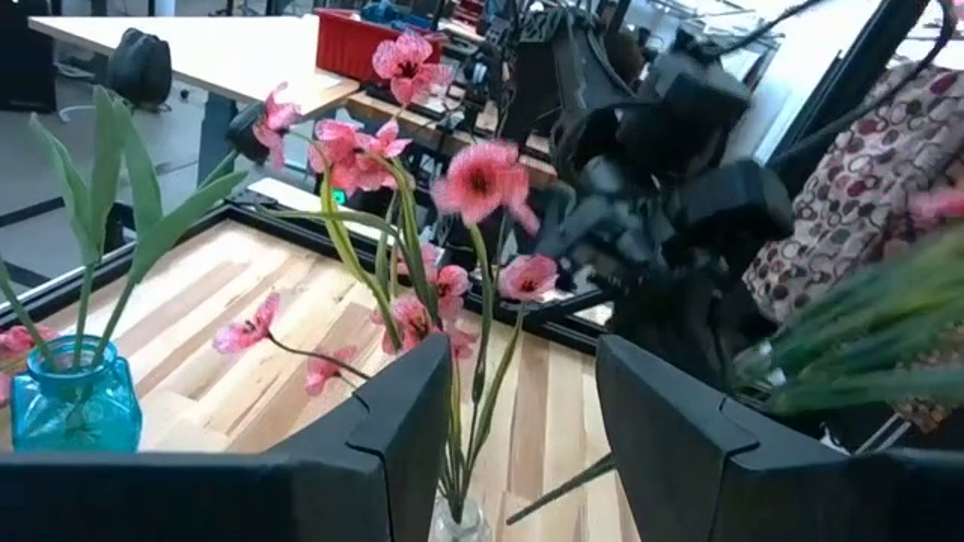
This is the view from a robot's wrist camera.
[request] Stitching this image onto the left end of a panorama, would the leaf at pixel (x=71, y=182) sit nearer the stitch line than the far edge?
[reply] No
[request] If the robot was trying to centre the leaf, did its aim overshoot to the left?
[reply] No
